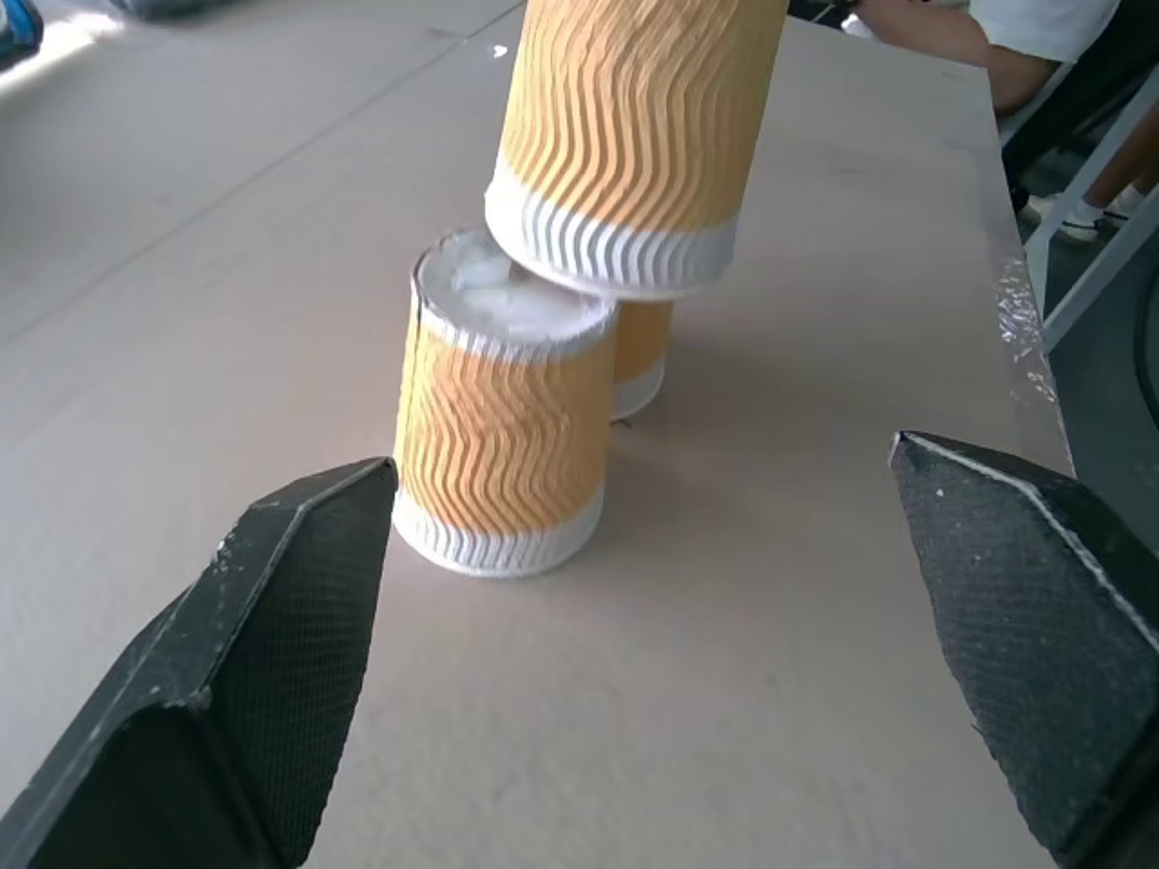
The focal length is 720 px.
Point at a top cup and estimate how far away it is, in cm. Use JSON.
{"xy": [638, 95], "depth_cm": 14.6}
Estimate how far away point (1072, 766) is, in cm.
6.5
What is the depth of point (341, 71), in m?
0.439
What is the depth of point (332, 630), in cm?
7.8
